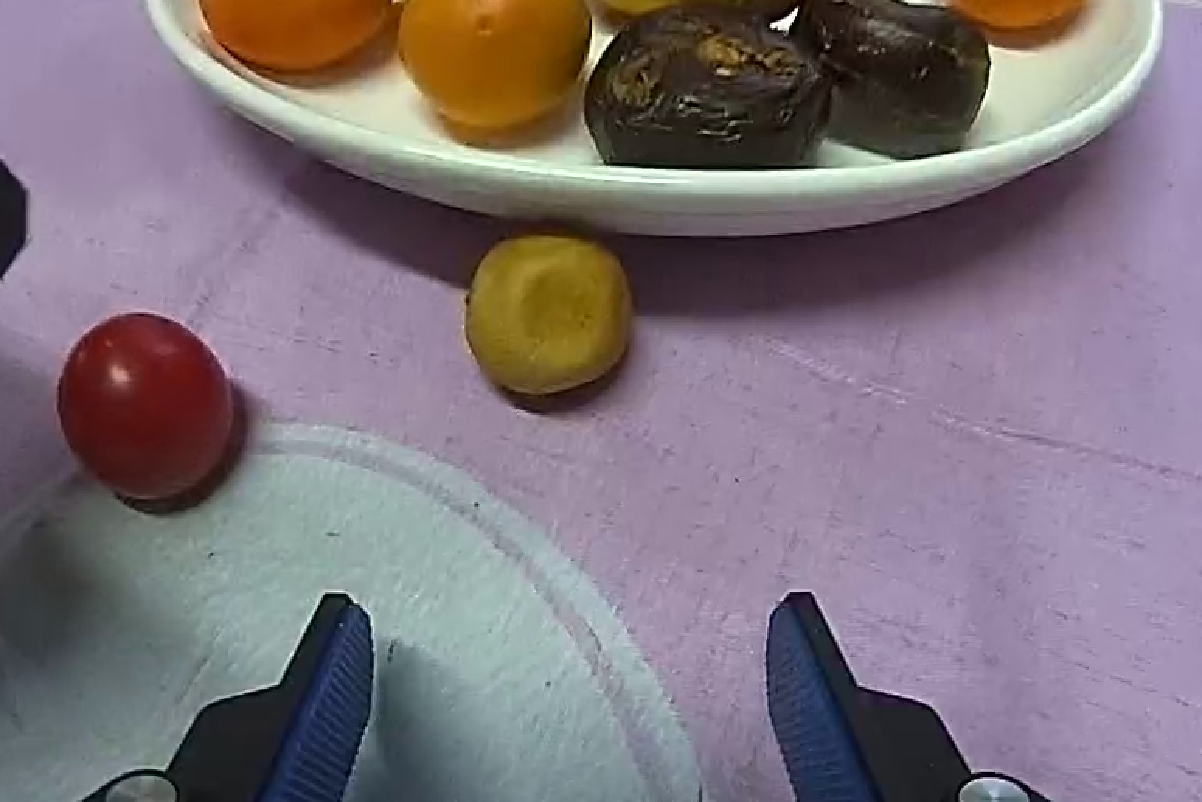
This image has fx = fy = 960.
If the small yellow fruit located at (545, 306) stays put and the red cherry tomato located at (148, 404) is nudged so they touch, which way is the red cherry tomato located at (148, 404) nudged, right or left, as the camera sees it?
right
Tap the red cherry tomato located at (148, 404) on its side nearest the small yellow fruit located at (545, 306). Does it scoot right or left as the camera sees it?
left
